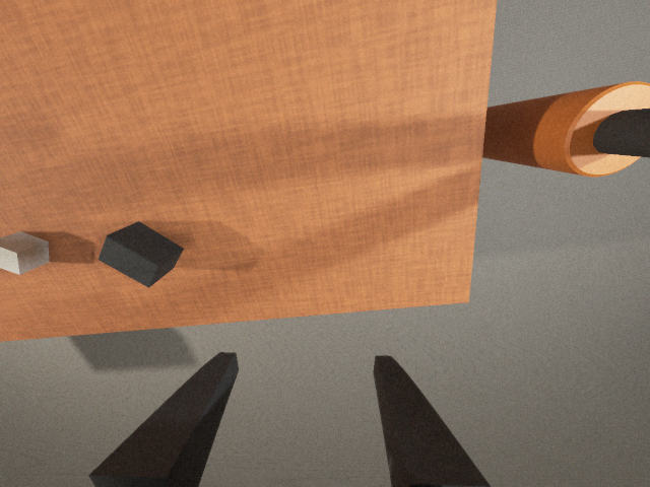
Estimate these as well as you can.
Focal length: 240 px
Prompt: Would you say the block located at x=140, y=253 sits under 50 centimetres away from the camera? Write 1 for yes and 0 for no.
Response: 1

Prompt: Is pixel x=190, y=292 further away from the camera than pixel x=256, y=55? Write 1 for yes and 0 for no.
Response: 1

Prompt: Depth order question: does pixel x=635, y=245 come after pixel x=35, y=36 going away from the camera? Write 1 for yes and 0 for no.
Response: 1

